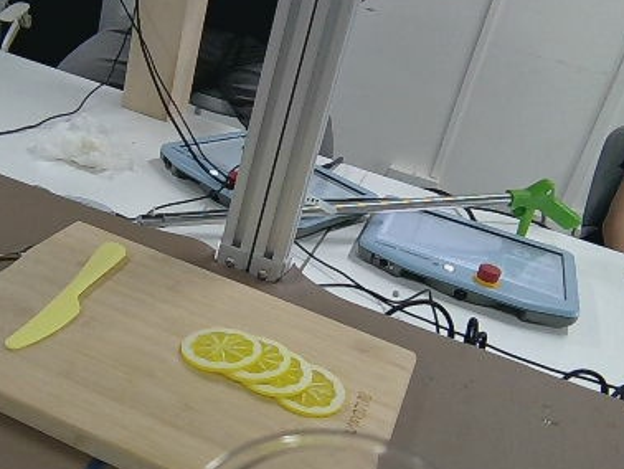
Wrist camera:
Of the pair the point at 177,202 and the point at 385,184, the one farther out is the point at 385,184.
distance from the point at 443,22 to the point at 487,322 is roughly five feet
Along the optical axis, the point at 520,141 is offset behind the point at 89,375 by seven feet.
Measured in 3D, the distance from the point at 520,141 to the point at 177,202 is six feet.
